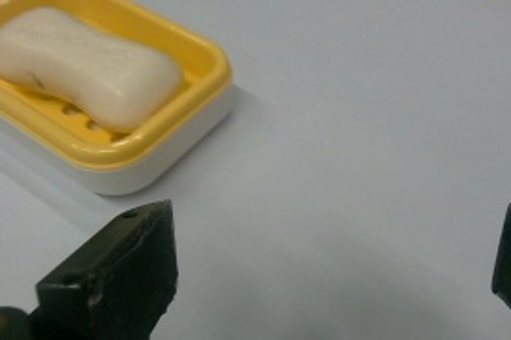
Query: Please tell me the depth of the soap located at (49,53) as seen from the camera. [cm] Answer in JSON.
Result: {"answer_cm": 18.6}
